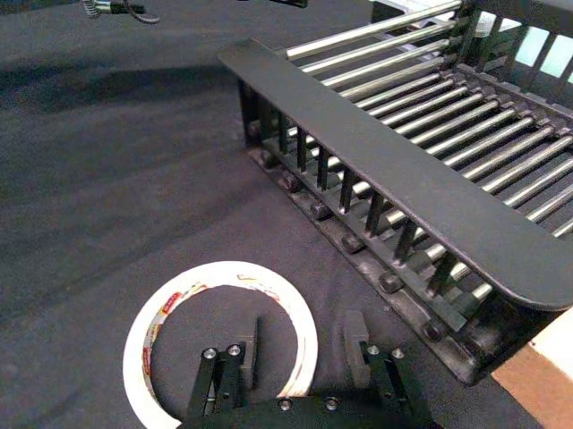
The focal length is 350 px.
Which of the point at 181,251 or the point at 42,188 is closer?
the point at 181,251

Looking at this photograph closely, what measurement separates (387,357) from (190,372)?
0.093 m

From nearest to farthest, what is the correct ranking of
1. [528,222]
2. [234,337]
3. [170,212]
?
[528,222] < [234,337] < [170,212]

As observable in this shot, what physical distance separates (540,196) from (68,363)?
30.4cm

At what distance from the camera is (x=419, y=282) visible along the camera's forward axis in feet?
0.576

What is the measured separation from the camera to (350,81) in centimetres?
28.5

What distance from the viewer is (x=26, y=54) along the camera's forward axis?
44.2cm

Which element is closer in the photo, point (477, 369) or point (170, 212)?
point (477, 369)

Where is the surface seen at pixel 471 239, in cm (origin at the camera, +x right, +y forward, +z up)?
(5.7, 10.9, -0.6)

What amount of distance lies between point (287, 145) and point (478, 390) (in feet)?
0.623

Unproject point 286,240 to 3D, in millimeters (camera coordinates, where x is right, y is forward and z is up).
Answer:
(-2, 224, -13)

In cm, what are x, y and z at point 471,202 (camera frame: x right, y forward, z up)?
(6.3, 12.0, 0.6)

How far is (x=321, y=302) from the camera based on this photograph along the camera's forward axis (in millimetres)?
194

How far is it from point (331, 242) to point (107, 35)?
467 millimetres

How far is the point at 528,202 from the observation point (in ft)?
0.774

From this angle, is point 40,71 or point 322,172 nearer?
point 322,172

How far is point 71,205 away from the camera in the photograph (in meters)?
0.253

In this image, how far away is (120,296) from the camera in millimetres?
200

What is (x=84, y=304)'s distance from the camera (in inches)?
7.76

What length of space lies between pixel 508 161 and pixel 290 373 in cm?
22.7

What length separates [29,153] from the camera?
0.298m

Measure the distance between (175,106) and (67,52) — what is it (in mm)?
224

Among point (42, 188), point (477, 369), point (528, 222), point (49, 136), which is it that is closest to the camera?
point (528, 222)
